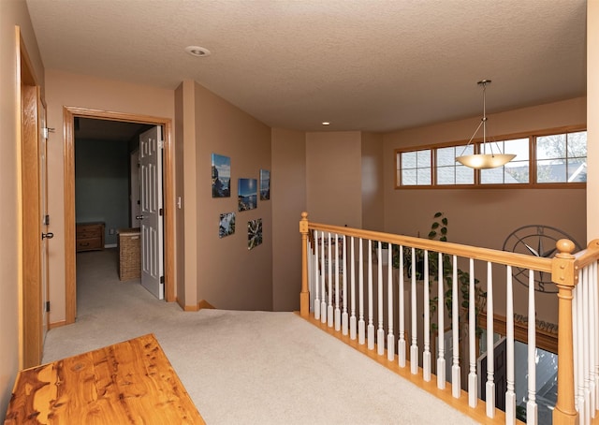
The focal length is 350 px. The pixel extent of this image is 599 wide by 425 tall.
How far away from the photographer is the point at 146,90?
145 inches

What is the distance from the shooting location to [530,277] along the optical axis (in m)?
1.58

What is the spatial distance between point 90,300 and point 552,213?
573 cm

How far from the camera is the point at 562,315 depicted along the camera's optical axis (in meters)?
1.55

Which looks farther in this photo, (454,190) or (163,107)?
(454,190)

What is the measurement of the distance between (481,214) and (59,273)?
17.7 feet

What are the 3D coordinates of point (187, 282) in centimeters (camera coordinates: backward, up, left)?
(-361, -72, 116)

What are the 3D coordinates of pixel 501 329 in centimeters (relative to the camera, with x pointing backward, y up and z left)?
(-482, -161, -279)

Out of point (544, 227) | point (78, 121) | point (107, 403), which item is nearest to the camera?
point (107, 403)

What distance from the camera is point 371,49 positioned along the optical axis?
2768 mm

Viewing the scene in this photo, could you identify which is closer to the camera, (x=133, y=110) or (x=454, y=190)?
(x=133, y=110)

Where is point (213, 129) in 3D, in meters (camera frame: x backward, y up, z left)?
(-3.93, 0.93, 0.96)

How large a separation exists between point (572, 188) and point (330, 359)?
12.8 ft

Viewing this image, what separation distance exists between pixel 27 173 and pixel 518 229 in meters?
5.34

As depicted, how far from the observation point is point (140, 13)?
2217 mm

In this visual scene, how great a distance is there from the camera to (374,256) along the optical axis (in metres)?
6.30

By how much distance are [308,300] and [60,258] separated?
2.36 metres

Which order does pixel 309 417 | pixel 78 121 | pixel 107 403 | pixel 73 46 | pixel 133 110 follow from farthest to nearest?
pixel 78 121 → pixel 133 110 → pixel 73 46 → pixel 309 417 → pixel 107 403

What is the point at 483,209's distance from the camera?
17.1ft

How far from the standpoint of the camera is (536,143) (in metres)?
4.75

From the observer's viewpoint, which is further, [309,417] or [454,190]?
[454,190]

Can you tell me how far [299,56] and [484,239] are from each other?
396 centimetres

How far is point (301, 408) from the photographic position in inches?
77.9
